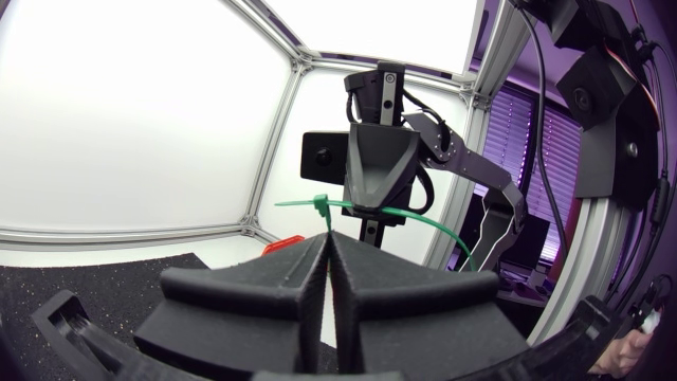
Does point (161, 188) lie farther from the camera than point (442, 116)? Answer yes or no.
No
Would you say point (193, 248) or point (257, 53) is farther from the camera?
Between point (257, 53) and point (193, 248), the one that lies farther from the camera is point (257, 53).
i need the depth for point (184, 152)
The camera is separated from point (184, 152) by 0.629m.
